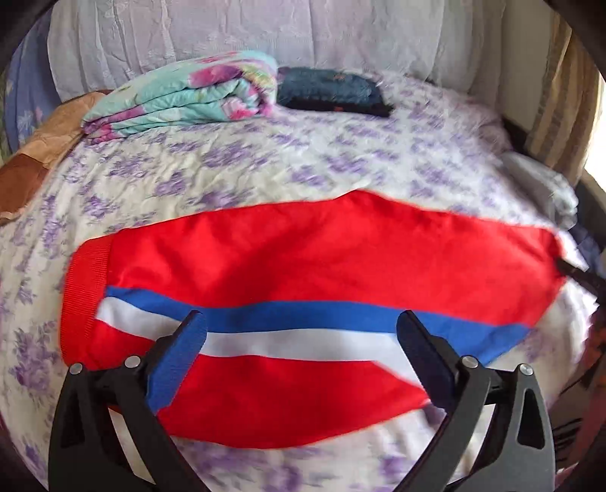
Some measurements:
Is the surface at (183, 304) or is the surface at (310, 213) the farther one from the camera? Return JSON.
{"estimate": "surface at (310, 213)"}
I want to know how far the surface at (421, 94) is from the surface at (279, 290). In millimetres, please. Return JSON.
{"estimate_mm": 858}
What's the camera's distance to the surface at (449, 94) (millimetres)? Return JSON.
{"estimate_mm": 634}
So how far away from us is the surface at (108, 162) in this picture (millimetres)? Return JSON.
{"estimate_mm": 264}
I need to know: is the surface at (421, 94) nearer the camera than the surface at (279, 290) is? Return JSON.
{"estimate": false}
